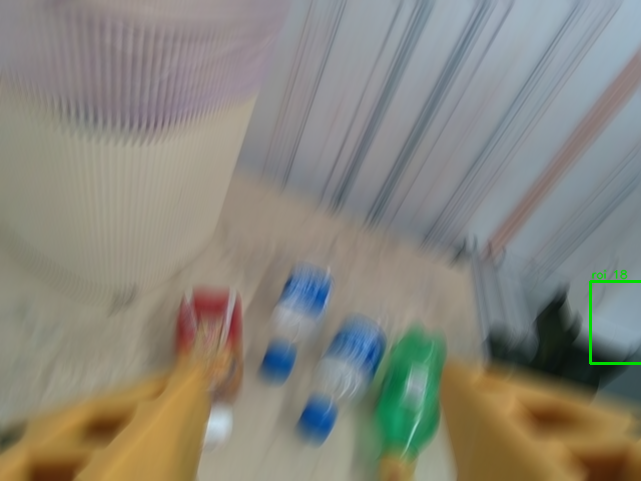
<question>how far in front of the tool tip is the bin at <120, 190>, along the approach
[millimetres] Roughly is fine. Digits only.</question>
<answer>223</answer>
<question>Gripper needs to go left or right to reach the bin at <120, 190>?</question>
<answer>left</answer>
